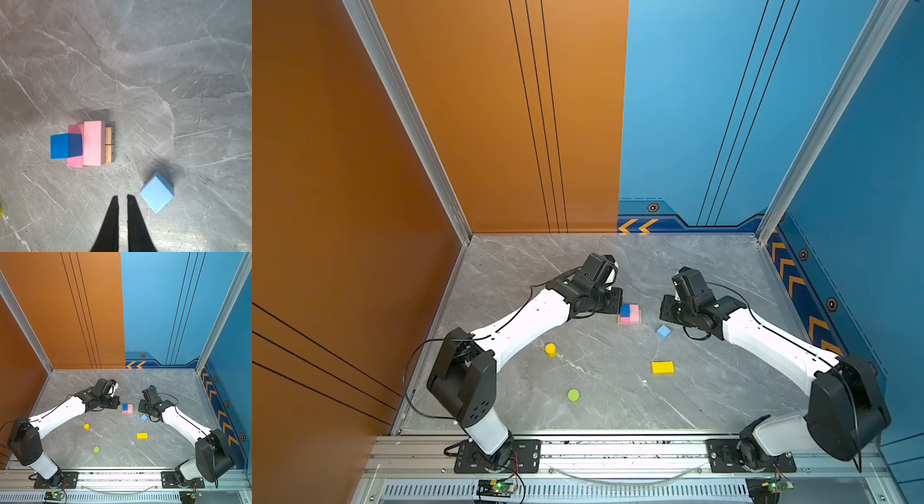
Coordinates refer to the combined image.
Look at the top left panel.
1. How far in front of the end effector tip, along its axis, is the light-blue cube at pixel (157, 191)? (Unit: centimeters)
roughly 5.4 centimeters
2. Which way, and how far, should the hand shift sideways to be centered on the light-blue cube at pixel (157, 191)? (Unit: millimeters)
43 millimeters to the right
